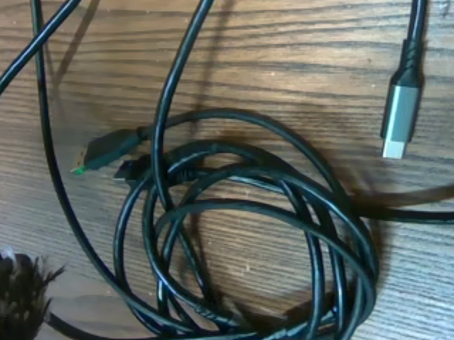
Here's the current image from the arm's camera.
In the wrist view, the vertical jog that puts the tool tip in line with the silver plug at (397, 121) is 0.2 centimetres up.
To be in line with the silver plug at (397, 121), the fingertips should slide 4.2 centimetres to the right.
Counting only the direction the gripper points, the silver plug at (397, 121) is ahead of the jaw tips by 7.3 centimetres.
